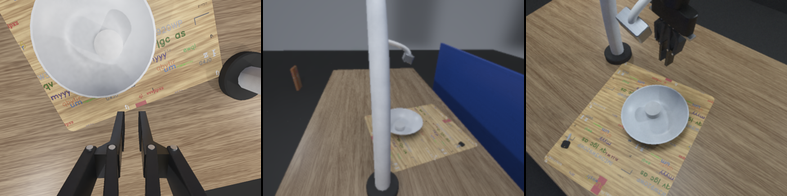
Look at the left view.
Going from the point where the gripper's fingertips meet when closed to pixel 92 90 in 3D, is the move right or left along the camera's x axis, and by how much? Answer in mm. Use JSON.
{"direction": "left", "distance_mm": 64}

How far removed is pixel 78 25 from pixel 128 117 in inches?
7.18

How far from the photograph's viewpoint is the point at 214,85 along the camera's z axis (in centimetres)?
31.9

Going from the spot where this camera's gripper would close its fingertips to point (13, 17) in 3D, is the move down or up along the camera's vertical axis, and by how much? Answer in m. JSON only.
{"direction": "up", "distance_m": 0.145}

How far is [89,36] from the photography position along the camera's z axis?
263 millimetres

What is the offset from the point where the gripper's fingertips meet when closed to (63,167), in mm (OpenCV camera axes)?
(-141, 122, 176)

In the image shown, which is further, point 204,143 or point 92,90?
point 204,143

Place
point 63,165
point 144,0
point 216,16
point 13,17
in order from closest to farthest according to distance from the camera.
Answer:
point 144,0
point 13,17
point 216,16
point 63,165

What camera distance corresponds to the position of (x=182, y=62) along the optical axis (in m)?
0.30

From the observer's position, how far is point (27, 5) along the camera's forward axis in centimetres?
24.4

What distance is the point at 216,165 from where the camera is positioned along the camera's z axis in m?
0.39

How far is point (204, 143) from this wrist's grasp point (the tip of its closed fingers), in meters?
0.26

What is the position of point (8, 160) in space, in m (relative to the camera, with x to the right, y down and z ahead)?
(-0.244, 0.126, 0.327)

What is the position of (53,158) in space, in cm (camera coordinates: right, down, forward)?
(-15.7, 12.3, 33.5)

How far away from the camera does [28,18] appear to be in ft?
0.82

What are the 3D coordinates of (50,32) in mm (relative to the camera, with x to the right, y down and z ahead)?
(-120, -98, 245)

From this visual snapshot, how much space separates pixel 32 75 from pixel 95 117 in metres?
0.13

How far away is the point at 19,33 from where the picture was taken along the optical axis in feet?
0.84

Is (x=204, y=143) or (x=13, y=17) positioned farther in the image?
(x=204, y=143)

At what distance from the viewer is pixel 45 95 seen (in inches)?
11.48

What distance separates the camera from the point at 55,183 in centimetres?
35.7

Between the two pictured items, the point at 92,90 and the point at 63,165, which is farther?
the point at 63,165

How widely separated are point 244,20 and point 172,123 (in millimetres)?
223

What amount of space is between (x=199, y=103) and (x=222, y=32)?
13.5 centimetres

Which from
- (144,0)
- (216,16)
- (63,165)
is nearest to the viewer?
(144,0)

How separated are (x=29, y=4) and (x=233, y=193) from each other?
69.75 inches

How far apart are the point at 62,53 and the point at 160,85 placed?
0.581 ft
